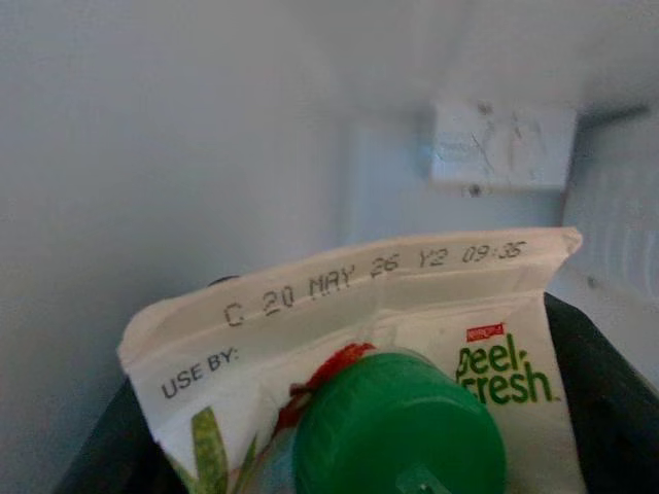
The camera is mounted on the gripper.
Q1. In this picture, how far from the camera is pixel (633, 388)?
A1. 6.1 cm

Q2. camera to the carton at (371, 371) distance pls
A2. 6.1 cm

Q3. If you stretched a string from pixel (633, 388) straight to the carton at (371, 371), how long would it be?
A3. 3.8 cm

